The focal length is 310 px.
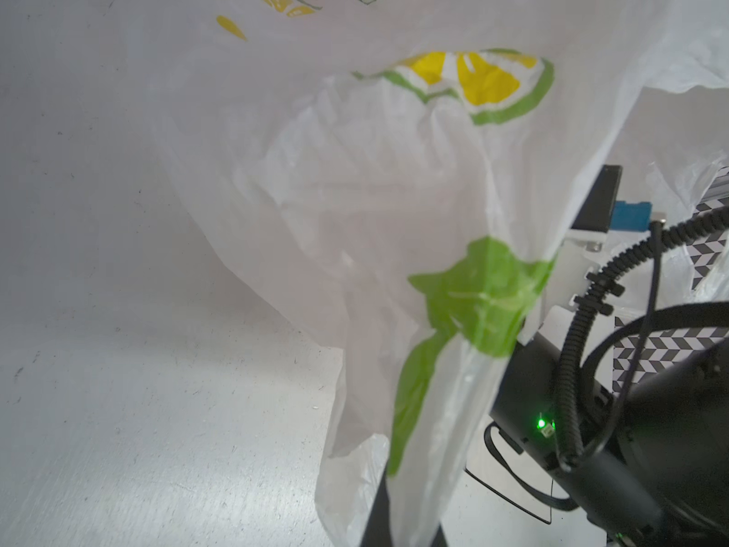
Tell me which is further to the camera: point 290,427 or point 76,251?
point 290,427

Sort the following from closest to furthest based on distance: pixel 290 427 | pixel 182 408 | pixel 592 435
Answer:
pixel 592 435 → pixel 182 408 → pixel 290 427

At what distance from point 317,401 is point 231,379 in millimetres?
75

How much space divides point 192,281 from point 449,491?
214 mm

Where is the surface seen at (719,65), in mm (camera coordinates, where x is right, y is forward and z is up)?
(106, 88, 59)

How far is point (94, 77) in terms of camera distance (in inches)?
8.33

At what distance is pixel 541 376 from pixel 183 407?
0.228 meters

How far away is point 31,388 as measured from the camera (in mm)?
176

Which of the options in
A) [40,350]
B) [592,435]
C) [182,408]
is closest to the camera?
[592,435]

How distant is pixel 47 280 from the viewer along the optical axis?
186mm

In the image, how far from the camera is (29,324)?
0.588 ft

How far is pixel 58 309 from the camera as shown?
0.611ft

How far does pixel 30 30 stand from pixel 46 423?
21.2 cm

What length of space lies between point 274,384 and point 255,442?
0.134ft

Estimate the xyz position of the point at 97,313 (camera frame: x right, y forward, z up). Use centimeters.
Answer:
(-16.2, 19.5, -2.3)

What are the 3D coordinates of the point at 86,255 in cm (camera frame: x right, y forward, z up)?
(-16.8, 19.6, 0.9)

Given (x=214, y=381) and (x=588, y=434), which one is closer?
(x=588, y=434)

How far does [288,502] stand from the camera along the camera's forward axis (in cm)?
24.0

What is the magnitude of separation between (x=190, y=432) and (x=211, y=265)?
0.360 ft

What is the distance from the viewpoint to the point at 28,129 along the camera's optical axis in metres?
0.192

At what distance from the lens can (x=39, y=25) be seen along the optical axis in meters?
0.201

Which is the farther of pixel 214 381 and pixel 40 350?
pixel 214 381

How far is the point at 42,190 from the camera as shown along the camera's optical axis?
7.50 inches
